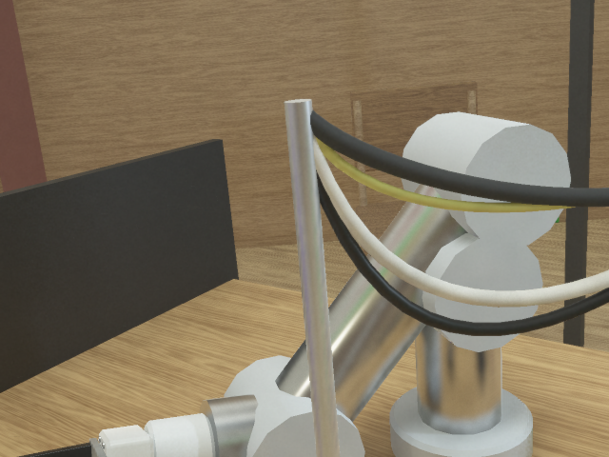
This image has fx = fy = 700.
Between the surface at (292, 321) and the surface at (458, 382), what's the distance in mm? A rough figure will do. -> around 385 mm
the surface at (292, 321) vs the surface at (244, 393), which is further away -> the surface at (292, 321)
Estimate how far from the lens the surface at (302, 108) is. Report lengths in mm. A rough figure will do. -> around 342 mm
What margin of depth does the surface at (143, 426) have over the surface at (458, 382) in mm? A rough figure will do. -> around 136 mm
